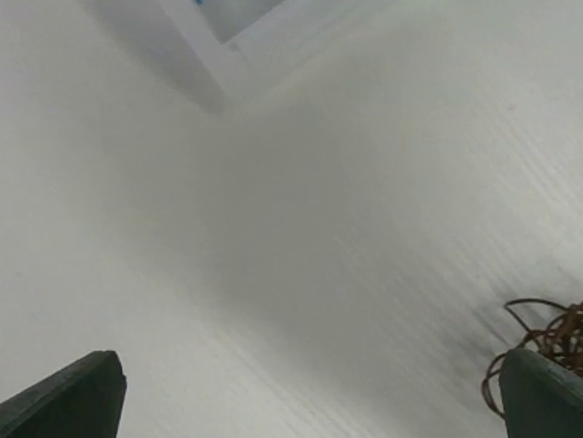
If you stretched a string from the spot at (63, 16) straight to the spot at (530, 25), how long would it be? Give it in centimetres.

~22.3 centimetres

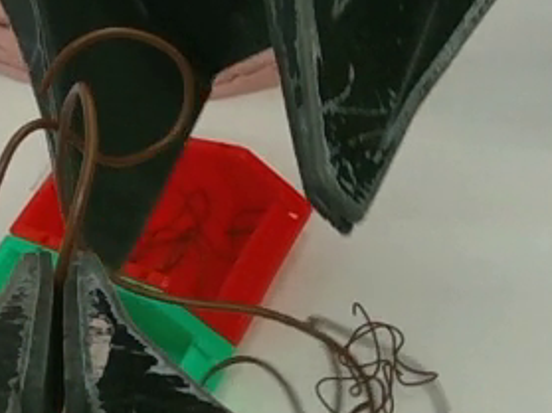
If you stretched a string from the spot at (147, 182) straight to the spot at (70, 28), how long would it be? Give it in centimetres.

~4.4 centimetres

